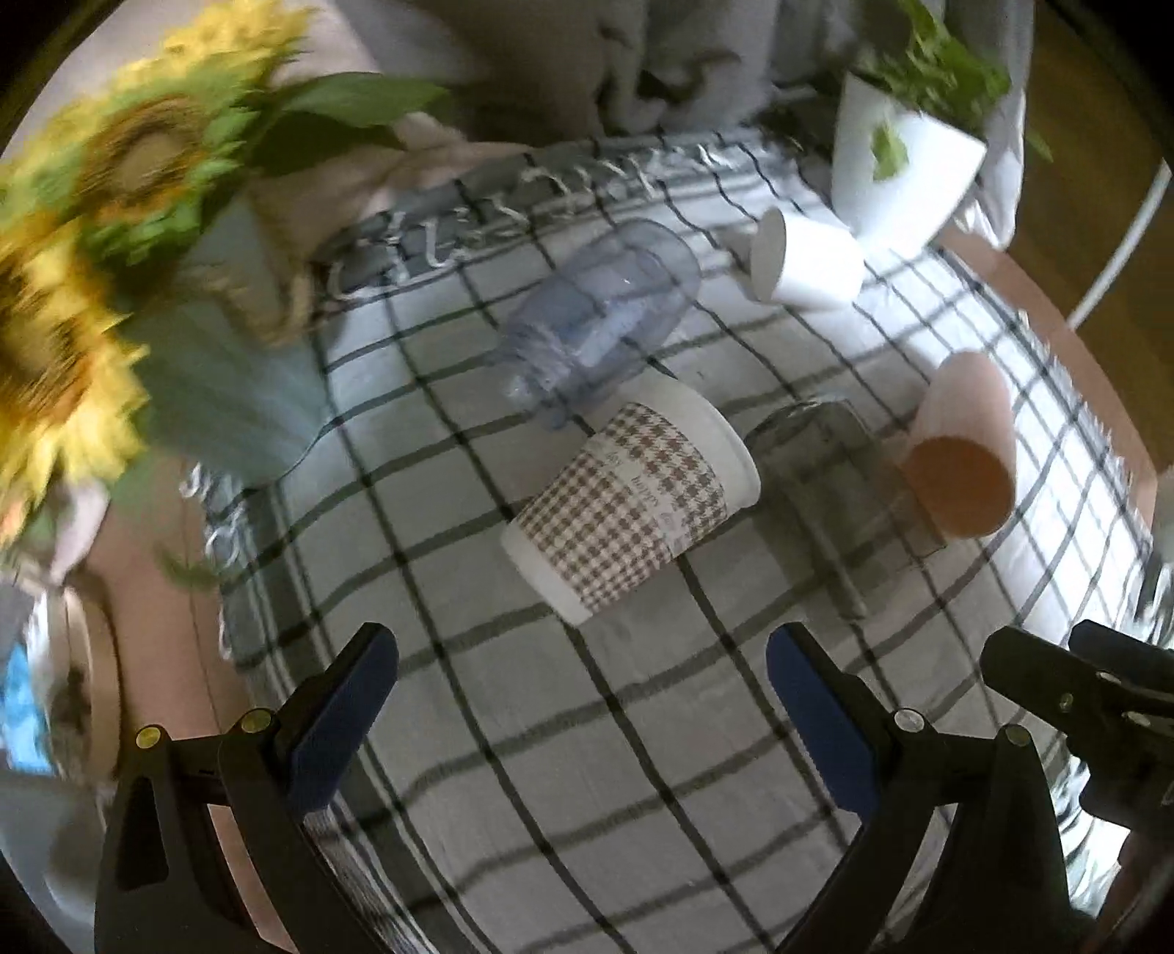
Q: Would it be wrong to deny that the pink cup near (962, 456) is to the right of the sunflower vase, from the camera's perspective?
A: yes
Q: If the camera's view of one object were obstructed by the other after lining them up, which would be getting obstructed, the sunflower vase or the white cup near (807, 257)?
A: the white cup
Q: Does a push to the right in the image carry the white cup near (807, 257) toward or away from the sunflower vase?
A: away from
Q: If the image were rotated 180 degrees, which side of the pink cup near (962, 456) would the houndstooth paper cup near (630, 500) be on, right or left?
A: right
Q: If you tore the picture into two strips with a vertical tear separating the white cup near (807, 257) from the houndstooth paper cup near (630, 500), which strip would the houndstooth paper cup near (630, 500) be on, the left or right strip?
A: left
